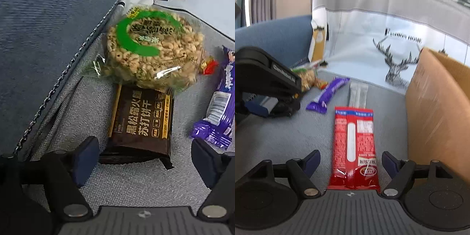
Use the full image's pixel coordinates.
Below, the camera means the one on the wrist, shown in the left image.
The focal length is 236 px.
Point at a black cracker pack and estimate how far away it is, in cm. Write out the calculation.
Position in the image: (142, 124)
Edge pixels: (110, 124), (171, 129)
Size in the image = sqrt((171 - 110)^2 + (129 - 124)^2) = 61 px
Real size ≈ 4.5 cm
Distance from the camera = focal length * real size / size in the image = 236 * 4.5 / 61 = 17.4 cm
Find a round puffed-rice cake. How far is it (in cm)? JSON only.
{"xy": [153, 51], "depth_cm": 17.8}
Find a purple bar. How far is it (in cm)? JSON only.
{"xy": [226, 96], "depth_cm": 20.4}
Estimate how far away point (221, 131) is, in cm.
19.1
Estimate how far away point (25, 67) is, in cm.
8.5
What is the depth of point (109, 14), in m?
0.214
